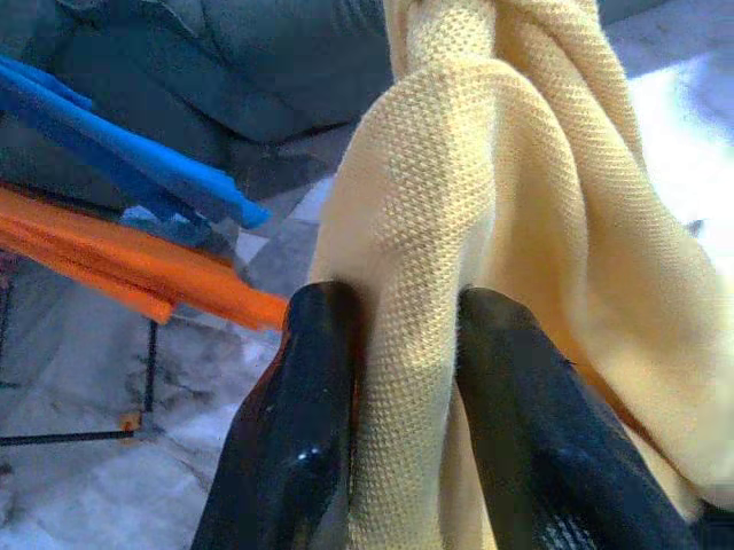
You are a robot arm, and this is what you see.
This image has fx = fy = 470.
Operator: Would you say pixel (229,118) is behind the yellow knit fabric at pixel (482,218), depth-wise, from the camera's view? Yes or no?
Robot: yes
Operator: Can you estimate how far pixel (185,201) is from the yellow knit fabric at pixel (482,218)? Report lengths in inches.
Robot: That's roughly 29.7 inches.
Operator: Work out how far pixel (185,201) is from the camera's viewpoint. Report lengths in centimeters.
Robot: Its depth is about 74.9 centimeters.
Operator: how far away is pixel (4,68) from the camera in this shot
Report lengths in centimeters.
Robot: Somewhere near 54.6 centimeters.
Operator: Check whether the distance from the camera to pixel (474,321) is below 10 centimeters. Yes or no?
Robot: yes
